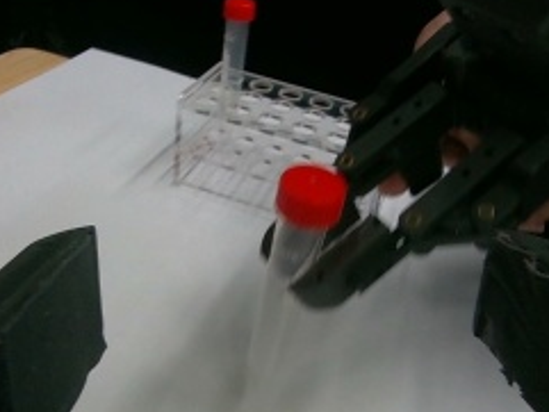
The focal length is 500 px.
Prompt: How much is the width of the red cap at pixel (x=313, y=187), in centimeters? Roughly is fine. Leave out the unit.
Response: 2

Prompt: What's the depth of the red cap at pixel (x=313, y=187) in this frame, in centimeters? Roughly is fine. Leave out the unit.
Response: 15

